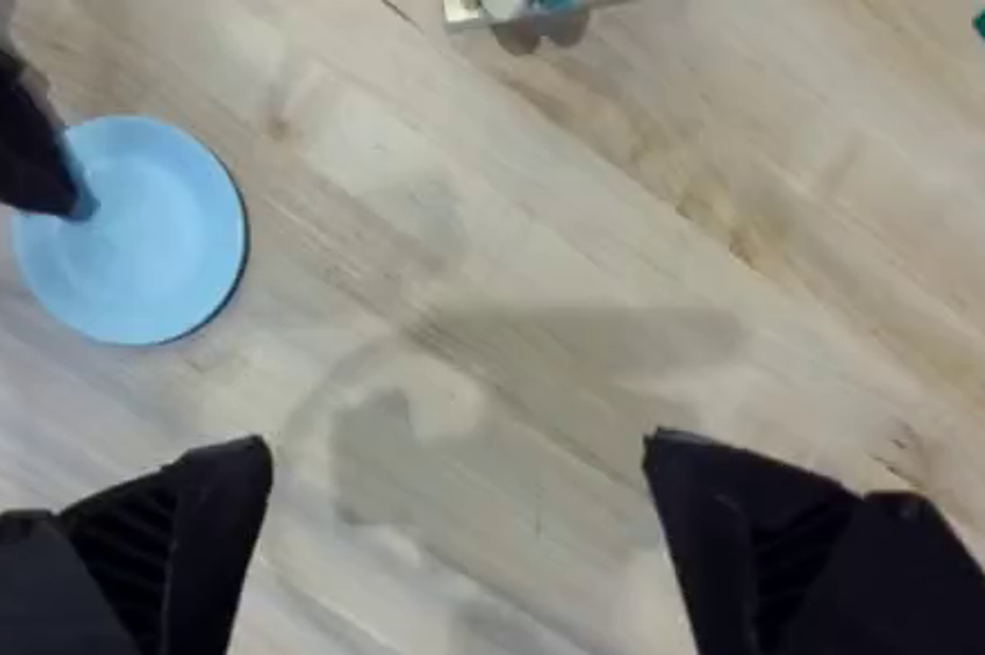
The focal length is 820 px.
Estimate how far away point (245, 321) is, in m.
0.430
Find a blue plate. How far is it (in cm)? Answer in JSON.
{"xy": [131, 270], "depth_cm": 41.9}
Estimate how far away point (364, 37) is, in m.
0.419
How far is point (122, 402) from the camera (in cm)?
43.1
